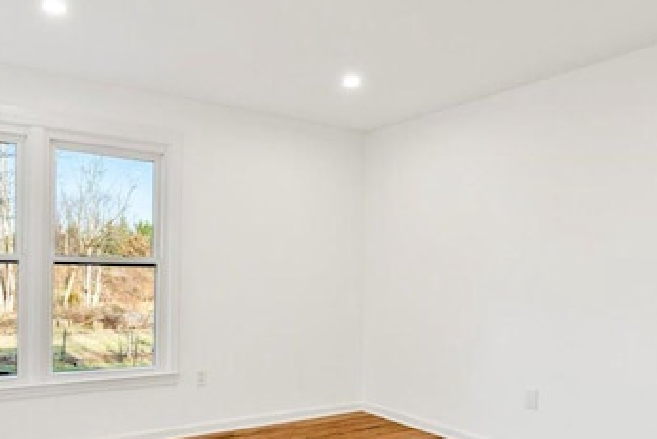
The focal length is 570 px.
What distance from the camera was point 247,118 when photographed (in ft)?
14.9

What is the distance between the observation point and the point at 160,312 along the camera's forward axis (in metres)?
4.05

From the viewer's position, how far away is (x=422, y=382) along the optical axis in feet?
14.7

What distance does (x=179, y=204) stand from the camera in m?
4.12

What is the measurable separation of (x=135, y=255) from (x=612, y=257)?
3094mm

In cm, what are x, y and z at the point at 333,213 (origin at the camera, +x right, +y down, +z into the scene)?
(3, -4, 499)

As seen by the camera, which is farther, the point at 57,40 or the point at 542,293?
the point at 542,293

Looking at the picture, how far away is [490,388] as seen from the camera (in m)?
3.98

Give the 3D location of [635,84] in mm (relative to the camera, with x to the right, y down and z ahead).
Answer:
(1708, -739, 3417)

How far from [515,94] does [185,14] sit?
2294 millimetres

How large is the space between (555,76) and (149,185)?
9.29 feet

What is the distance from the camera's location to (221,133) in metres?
4.39

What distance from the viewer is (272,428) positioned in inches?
170

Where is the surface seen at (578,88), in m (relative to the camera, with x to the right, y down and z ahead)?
(1.52, -0.78, 3.70)

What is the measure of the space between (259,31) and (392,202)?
2184mm

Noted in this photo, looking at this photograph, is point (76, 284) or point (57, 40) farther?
point (76, 284)

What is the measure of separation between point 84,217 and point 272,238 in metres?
1.45

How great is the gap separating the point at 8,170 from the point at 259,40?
71.1 inches

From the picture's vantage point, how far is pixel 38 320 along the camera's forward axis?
351 cm

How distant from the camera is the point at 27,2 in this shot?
2.76 meters

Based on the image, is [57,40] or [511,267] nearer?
[57,40]
